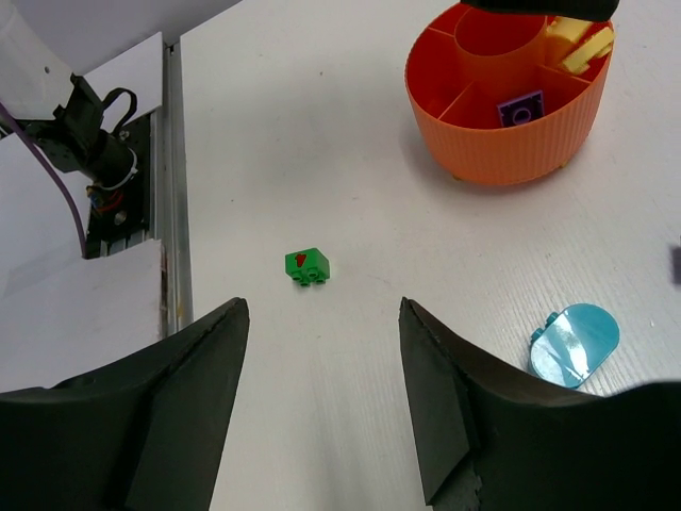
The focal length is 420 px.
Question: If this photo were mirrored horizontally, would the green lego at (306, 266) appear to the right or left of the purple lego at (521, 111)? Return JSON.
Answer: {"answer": "right"}

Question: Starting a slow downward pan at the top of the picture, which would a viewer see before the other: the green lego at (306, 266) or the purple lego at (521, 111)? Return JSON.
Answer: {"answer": "the purple lego"}

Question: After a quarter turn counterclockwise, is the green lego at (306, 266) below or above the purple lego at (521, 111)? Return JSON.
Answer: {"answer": "below"}

